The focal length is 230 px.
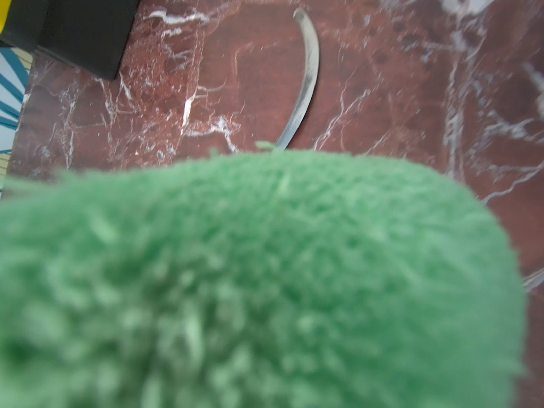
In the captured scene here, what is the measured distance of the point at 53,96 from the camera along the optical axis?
422 mm

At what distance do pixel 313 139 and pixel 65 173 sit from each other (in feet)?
1.425

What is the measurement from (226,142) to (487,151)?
0.244m

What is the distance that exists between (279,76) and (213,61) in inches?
3.87

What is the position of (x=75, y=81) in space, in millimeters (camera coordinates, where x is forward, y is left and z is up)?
(398, 363, 210)

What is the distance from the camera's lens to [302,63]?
24.9cm

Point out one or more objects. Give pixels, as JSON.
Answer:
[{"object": "rag", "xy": [221, 283]}]

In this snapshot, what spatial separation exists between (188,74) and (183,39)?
0.052 meters

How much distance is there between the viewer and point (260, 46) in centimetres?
26.7

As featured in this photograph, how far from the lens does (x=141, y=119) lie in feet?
1.086

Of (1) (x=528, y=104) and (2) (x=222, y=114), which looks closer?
(1) (x=528, y=104)

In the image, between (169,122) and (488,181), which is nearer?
(488,181)

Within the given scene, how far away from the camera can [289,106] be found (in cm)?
25.1

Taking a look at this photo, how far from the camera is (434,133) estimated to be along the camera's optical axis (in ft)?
0.673

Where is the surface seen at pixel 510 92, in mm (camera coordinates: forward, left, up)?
(189, -186, 81)

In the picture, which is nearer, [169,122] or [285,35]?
[285,35]

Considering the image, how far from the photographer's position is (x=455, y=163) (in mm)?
199

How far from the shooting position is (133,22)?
1.143 feet
